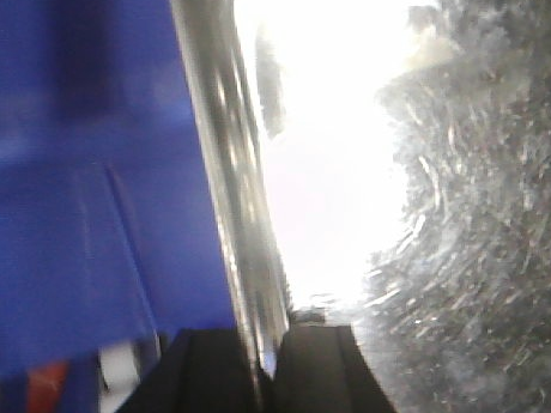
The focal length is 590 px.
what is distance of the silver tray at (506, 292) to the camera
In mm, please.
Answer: 177 mm
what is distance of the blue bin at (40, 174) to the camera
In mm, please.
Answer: 264 mm
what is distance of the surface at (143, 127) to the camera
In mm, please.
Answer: 255 mm
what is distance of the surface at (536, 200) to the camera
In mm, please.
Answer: 170 mm
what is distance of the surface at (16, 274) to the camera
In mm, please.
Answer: 312 mm
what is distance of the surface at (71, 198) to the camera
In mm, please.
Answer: 282 mm
